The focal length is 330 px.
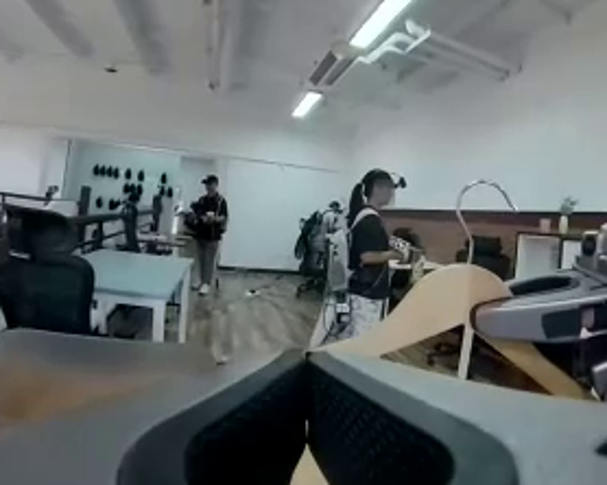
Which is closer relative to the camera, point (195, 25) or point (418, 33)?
point (418, 33)

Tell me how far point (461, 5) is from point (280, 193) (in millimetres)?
3823

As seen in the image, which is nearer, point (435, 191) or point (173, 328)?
point (173, 328)

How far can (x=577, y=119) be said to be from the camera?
2.092 metres

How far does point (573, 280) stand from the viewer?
8.87 inches

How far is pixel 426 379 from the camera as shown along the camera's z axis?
86 mm

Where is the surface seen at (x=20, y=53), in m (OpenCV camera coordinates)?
(-5.236, -3.298, 4.272)

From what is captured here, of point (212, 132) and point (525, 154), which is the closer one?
point (525, 154)

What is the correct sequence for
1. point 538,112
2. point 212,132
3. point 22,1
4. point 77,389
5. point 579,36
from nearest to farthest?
1. point 77,389
2. point 579,36
3. point 538,112
4. point 22,1
5. point 212,132

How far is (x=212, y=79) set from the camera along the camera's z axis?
189.45 inches

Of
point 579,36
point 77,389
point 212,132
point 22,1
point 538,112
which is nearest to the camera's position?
point 77,389

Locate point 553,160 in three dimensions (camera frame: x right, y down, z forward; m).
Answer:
(2.117, -0.629, 2.349)

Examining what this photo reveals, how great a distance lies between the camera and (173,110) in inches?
201.87

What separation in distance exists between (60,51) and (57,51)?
0.067 metres

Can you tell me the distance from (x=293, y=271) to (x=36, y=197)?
4.802 meters

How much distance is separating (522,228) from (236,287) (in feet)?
12.245

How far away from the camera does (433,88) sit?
3.887m

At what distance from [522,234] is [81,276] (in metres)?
2.680

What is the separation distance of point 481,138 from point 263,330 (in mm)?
3027

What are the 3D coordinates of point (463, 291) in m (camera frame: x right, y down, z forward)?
(0.120, 0.039, 0.237)

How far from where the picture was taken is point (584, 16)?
1.852m

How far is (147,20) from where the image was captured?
11.885 feet

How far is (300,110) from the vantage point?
16.135 ft
